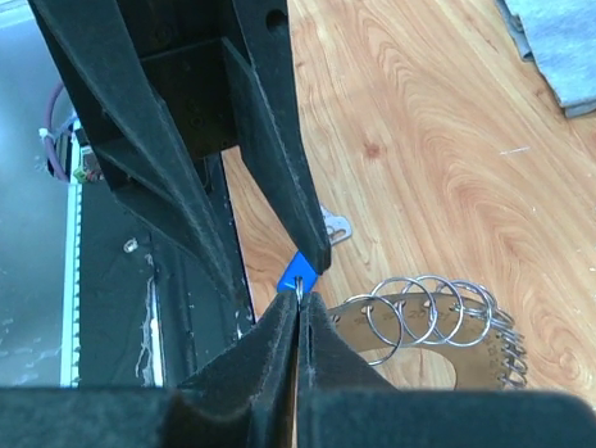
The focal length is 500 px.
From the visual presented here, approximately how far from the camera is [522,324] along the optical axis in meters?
0.285

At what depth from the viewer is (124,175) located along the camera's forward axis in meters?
0.198

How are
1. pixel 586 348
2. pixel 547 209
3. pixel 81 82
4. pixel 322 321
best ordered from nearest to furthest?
pixel 322 321 < pixel 81 82 < pixel 586 348 < pixel 547 209

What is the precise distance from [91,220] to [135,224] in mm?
39

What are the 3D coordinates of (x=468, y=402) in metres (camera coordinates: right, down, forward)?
(0.011, 0.012, 0.032)

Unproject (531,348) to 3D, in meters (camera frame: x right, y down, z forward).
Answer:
(0.133, 0.071, 0.275)

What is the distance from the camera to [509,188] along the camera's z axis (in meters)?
0.341

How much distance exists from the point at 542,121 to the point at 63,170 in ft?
1.297

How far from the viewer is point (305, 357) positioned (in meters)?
0.094

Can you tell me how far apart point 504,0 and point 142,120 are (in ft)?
1.323

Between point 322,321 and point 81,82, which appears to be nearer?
point 322,321

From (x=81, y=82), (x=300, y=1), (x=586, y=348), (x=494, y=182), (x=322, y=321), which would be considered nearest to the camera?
(x=322, y=321)

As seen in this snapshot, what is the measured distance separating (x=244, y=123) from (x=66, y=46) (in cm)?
6.9

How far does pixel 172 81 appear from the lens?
183mm

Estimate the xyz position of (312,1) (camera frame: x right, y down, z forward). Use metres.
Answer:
(0.015, -0.229, 0.519)

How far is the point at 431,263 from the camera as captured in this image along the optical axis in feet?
1.047

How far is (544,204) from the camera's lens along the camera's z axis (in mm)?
328

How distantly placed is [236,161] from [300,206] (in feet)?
0.834

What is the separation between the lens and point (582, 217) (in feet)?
1.037

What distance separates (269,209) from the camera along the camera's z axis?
37.2cm

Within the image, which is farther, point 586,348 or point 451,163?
point 451,163

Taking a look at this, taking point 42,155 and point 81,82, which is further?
point 42,155

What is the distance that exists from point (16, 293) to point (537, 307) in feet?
1.174
